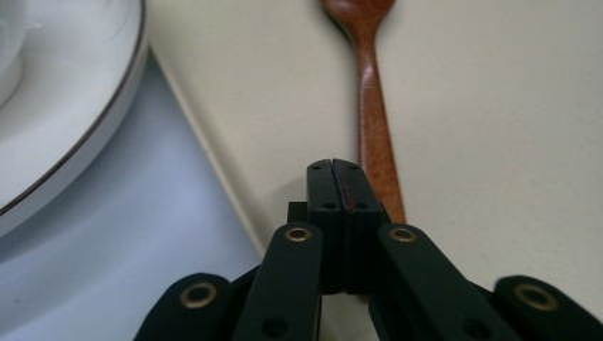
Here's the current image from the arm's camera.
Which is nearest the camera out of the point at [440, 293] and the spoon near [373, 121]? The point at [440, 293]
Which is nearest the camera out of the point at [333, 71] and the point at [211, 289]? The point at [211, 289]
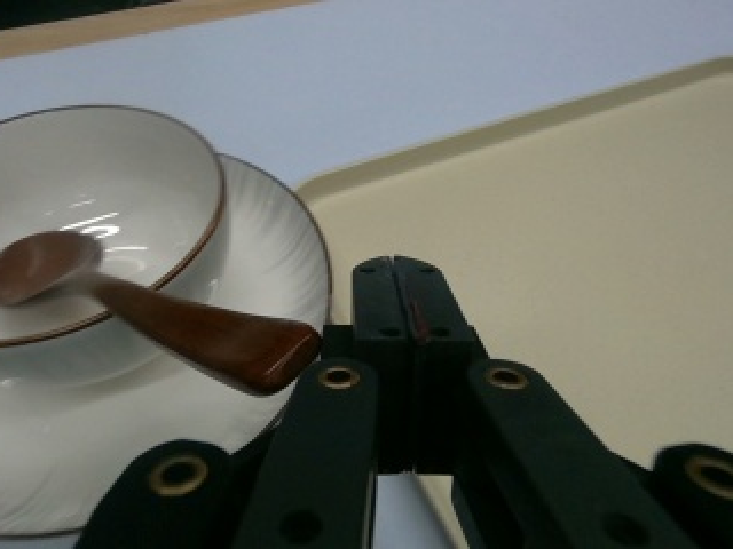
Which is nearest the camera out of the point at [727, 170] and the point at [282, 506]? The point at [282, 506]
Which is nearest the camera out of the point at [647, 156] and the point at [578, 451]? The point at [578, 451]
